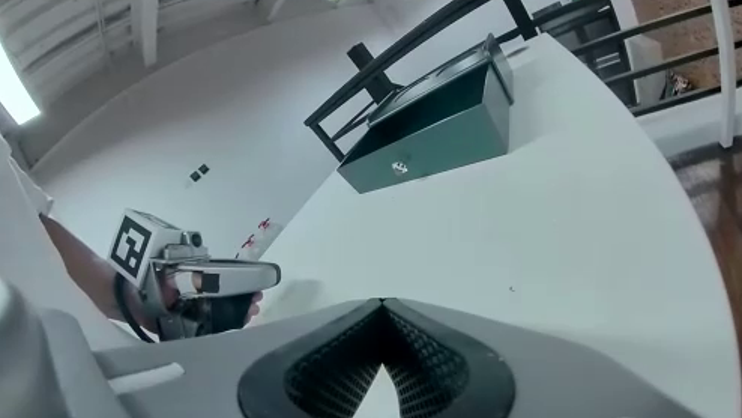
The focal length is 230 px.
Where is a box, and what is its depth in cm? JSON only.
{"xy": [434, 131], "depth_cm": 22.1}
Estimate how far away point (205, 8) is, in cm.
196.7
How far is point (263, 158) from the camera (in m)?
2.58
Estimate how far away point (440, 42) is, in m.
3.84
